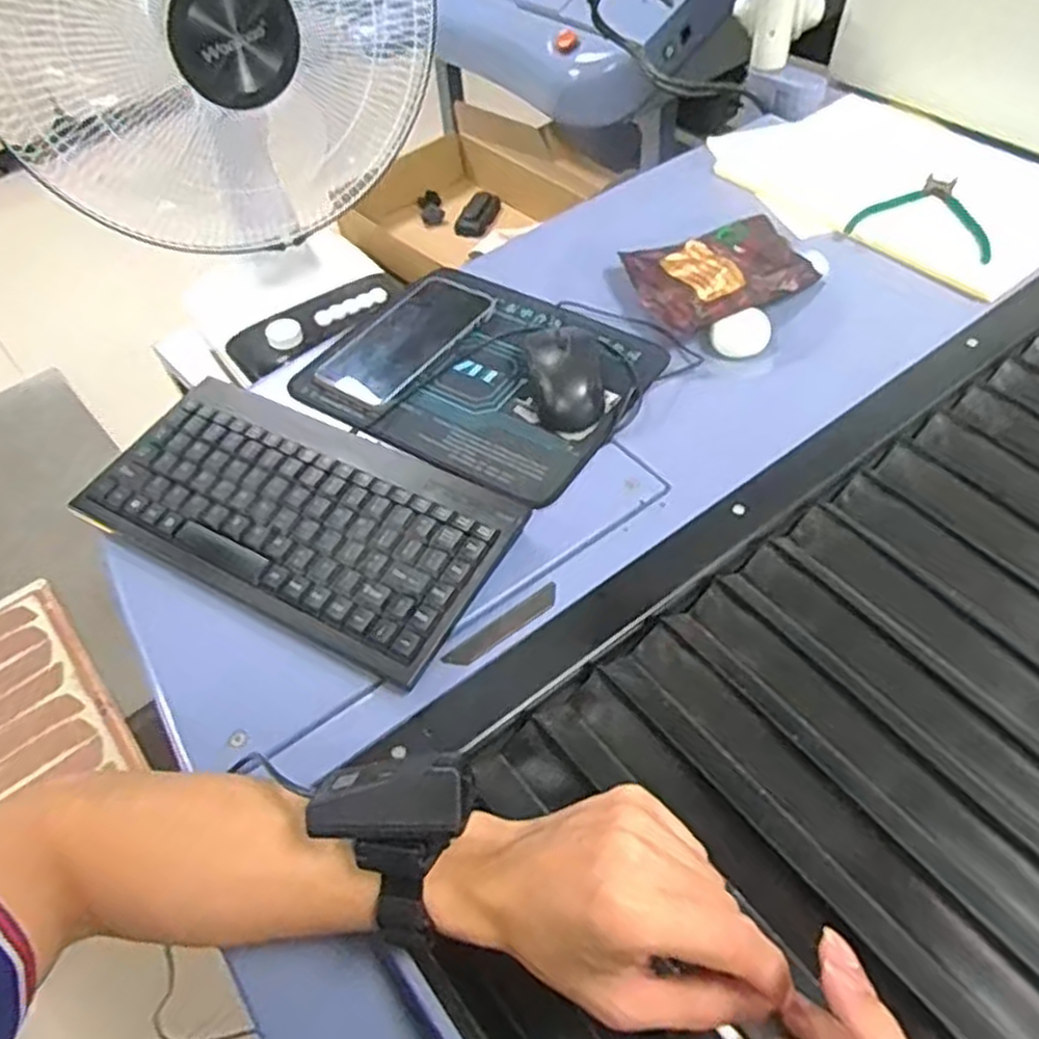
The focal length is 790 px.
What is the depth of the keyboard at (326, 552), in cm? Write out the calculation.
Edge pixels: (147, 431), (472, 602)
Physical span across the line of sight ≈ 25.3 cm
Span in pixels = √((472 − 147)² + (602 − 431)²) = 367 px
Distance = focal length × physical span ÷ span in pixels = 790 × 25.3 ÷ 367 = 54.5 cm
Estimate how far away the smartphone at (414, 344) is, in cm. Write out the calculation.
Edge pixels: (341, 395), (461, 285)
Physical span across the line of sight ≈ 13.9 cm
Span in pixels = √((461 − 341)² + (395 − 285)²) = 163 px
Distance = focal length × physical span ÷ span in pixels = 790 × 13.9 ÷ 163 = 67.4 cm
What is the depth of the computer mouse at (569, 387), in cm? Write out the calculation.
Edge pixels: (564, 327), (564, 434)
Physical span across the line of sight ≈ 8.4 cm
Span in pixels = 434 − 327 = 107 px
Distance = focal length × physical span ÷ span in pixels = 790 × 8.4 ÷ 107 = 62.0 cm
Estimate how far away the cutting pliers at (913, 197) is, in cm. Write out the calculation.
Edge pixels: (843, 225), (992, 256)
Physical span across the line of sight ≈ 14.6 cm
Span in pixels = √((992 − 843)² + (256 − 225)²) = 152 px
Distance = focal length × physical span ÷ span in pixels = 790 × 14.6 ÷ 152 = 75.9 cm
